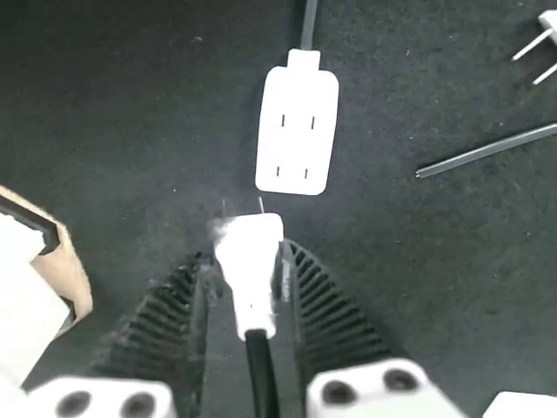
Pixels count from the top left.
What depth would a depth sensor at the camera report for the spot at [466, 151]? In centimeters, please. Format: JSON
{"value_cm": 17.9}
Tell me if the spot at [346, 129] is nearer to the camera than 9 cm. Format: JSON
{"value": false}
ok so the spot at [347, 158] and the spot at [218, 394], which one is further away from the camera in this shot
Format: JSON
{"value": "spot at [218, 394]"}
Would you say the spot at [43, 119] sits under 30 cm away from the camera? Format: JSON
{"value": true}
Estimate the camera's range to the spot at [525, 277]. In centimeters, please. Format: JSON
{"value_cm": 21.2}
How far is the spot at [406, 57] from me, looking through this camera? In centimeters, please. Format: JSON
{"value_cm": 16.0}
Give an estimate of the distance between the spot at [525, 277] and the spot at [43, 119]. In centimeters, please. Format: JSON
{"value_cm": 25.0}
